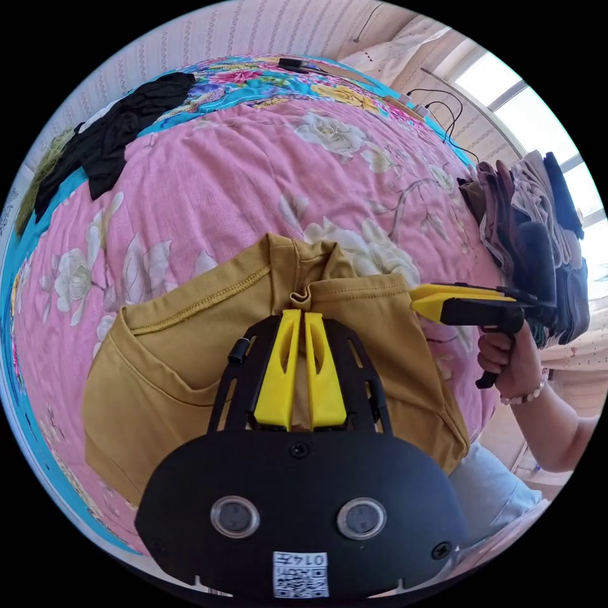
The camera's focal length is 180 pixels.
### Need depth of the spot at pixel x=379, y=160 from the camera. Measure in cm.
20.8 centimetres

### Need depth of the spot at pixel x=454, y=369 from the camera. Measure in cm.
19.5 centimetres

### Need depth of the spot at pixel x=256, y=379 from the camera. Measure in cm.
7.3 centimetres

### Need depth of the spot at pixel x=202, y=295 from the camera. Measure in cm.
14.5 centimetres

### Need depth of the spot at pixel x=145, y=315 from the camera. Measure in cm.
13.1 centimetres

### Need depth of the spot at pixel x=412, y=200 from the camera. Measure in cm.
21.7 centimetres

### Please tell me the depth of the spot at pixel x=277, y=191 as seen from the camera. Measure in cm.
16.9 centimetres

